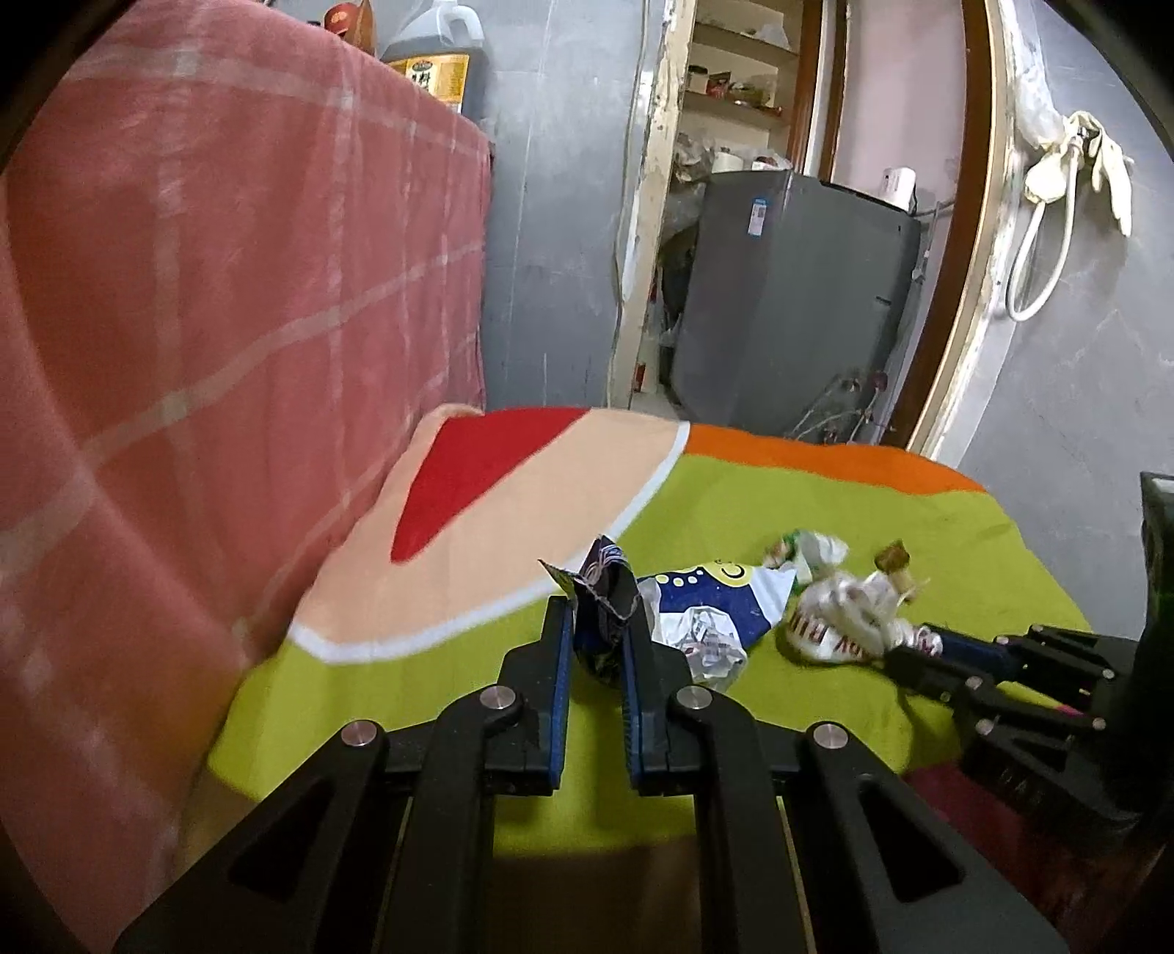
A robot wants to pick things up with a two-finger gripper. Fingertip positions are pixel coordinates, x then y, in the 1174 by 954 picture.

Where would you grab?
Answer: [[883, 531], [907, 592]]

